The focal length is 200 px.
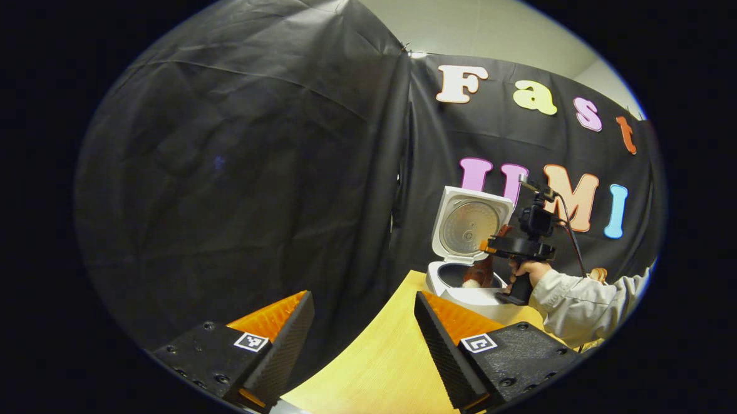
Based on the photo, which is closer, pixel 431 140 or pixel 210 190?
pixel 210 190

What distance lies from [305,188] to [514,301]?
55.0cm

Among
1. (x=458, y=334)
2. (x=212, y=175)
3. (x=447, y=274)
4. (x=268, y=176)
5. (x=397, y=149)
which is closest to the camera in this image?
(x=458, y=334)

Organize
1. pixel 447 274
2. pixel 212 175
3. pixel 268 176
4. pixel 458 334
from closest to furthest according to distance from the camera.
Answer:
pixel 458 334
pixel 212 175
pixel 268 176
pixel 447 274

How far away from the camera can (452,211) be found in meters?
0.540

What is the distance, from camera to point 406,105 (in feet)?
2.889

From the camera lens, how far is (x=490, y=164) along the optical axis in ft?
2.523

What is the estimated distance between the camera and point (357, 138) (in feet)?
1.999

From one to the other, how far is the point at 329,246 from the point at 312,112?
427 mm

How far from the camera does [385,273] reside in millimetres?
973

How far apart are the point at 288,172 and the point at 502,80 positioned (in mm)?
1144

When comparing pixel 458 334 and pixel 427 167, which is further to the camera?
pixel 427 167

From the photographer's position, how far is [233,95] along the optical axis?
24.6cm

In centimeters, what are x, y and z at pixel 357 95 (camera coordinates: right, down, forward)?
(-3.5, -40.8, 55.5)

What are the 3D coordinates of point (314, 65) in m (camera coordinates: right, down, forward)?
(-0.135, -0.394, 0.363)

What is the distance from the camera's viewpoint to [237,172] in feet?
0.993

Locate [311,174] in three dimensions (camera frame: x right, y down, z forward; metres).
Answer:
(-0.139, -0.089, 0.467)

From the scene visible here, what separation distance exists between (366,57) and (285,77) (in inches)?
16.49

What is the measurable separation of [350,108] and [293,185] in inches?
12.88

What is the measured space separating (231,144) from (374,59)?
683mm

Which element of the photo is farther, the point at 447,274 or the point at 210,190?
the point at 447,274

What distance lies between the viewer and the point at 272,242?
0.397 meters

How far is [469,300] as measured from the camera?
35.3 cm
